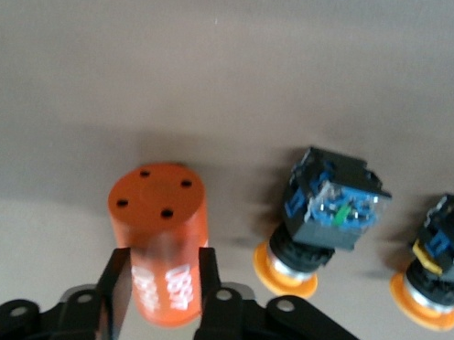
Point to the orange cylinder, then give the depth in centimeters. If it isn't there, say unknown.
157,205, 15.5 centimeters

